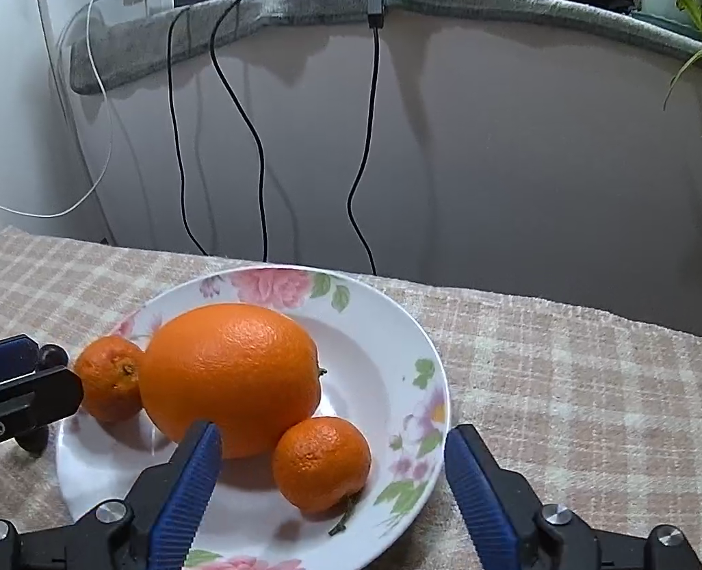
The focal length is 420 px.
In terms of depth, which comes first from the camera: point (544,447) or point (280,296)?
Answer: Point (544,447).
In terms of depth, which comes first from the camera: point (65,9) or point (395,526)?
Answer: Point (395,526).
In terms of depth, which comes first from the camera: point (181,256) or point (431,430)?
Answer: Point (431,430).
